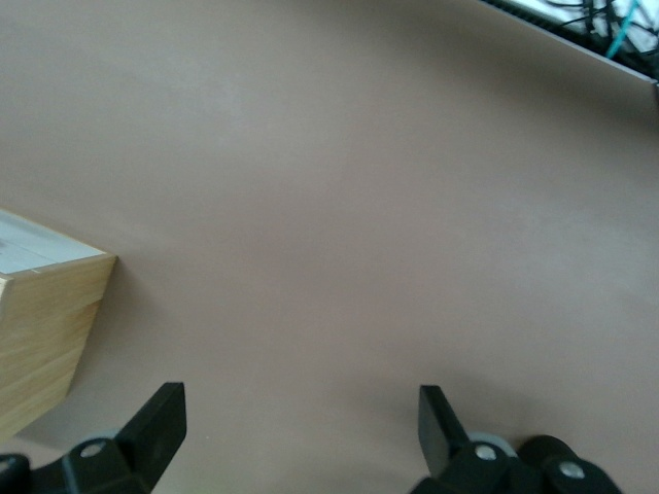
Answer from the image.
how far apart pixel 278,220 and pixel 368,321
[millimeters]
roughly 204 millimeters
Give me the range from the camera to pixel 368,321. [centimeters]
roughly 60.7 centimeters
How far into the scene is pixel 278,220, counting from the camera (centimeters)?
roughly 59.6 centimeters
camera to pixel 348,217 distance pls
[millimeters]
roughly 592 millimeters
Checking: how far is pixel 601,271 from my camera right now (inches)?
roughly 23.1 inches
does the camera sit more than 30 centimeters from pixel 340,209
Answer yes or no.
yes
